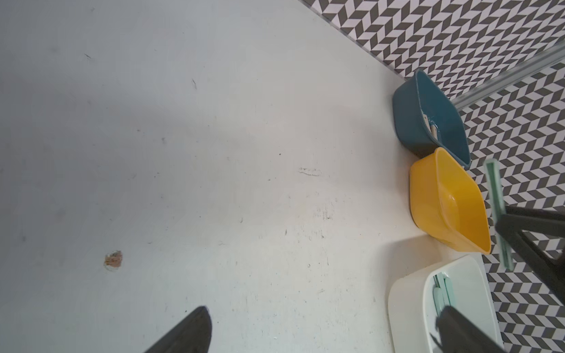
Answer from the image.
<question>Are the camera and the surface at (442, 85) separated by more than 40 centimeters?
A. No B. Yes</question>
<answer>B. Yes</answer>
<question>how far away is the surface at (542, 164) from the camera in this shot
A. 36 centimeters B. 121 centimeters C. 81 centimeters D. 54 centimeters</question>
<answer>D. 54 centimeters</answer>
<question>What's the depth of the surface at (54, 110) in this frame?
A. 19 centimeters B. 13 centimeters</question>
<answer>A. 19 centimeters</answer>
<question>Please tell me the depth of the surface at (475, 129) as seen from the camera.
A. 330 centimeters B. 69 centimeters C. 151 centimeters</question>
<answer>B. 69 centimeters</answer>
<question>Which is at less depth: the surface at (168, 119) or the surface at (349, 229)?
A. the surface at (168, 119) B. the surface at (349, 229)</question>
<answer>A. the surface at (168, 119)</answer>
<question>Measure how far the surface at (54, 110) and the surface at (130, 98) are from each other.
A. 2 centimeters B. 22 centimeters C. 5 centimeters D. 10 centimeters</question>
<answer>C. 5 centimeters</answer>
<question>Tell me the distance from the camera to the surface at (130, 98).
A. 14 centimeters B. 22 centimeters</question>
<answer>B. 22 centimeters</answer>
